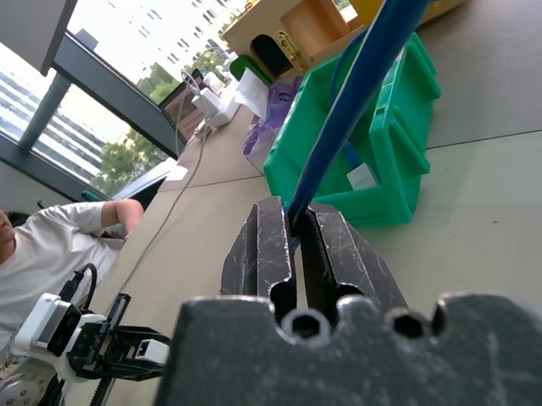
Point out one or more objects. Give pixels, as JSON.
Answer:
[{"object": "blue cable", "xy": [356, 94]}]

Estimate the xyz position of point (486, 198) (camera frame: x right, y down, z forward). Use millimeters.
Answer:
(144, -2, 219)

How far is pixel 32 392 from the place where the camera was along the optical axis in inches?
13.85

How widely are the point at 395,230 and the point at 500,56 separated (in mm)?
182

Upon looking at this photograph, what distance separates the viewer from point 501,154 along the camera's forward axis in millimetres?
230

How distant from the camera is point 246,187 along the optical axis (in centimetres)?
48.7

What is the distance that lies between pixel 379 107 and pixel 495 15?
0.655ft

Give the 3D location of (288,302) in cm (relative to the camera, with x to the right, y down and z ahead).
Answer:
(0.4, 2.0, 6.4)

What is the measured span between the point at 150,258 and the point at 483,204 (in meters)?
0.527

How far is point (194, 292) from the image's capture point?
16.16 inches

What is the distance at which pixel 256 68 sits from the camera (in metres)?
0.513

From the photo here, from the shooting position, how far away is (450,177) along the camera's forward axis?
249 mm

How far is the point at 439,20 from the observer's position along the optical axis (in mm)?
383

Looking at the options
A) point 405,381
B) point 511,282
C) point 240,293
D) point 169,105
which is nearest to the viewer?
point 405,381

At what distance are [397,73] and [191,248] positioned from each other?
1.202ft

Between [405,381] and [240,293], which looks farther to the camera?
[240,293]

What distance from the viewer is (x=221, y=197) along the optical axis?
53.1 cm

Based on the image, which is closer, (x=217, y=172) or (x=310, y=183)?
(x=310, y=183)
